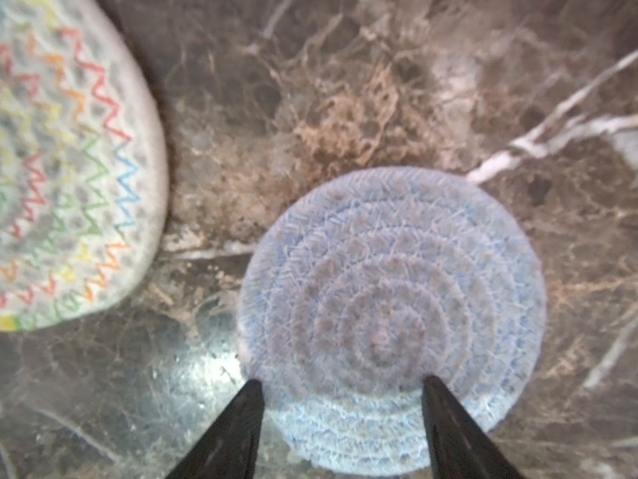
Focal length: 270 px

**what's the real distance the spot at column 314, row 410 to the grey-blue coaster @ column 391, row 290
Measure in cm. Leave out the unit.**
5.1

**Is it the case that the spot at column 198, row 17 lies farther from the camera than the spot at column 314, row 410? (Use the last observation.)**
no

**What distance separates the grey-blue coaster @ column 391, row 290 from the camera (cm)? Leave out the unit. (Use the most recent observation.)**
8.3

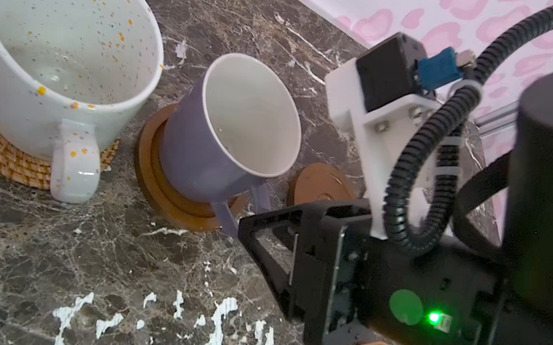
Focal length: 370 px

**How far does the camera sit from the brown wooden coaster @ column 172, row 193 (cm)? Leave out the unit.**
29.6

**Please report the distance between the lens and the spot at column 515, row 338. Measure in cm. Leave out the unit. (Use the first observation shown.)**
8.6

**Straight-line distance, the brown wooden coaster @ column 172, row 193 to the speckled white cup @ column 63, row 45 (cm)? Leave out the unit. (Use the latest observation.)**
12.4

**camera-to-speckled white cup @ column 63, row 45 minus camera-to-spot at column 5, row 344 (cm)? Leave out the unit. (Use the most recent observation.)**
5.6

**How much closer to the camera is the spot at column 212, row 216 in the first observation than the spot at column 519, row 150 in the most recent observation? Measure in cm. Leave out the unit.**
3.2

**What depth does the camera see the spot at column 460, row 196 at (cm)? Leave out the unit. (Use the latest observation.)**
18.1

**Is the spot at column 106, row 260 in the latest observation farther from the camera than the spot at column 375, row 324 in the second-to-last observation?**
yes

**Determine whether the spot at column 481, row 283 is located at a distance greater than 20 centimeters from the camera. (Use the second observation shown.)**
no

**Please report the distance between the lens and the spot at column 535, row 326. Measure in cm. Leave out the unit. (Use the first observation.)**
8.5

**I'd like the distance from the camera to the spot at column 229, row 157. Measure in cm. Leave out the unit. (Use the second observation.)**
23.8

